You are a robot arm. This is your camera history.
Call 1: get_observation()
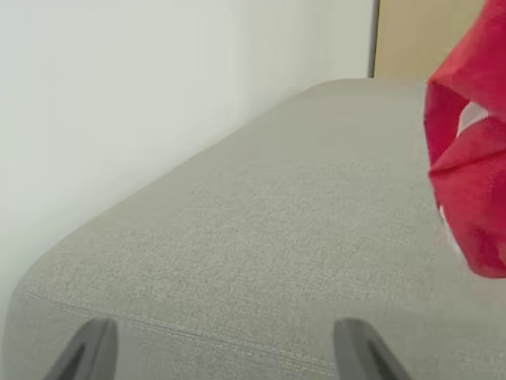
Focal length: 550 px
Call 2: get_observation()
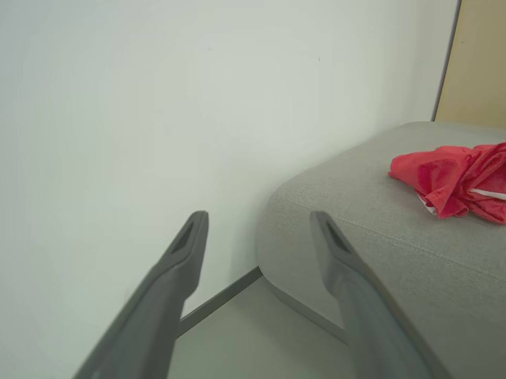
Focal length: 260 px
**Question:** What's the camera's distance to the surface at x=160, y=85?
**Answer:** 16.5 in.

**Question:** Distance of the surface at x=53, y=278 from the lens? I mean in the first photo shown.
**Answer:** 19.9 in.

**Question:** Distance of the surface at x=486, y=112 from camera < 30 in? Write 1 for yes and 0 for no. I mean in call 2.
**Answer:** 0

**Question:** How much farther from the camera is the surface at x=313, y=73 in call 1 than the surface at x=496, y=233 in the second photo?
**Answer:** 42.9 in.

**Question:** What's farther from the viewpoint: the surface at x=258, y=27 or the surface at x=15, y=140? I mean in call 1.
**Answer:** The surface at x=258, y=27.

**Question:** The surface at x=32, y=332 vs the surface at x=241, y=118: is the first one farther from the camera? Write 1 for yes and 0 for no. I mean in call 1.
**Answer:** 0

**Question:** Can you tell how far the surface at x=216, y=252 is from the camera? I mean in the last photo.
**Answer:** 25.0 in.

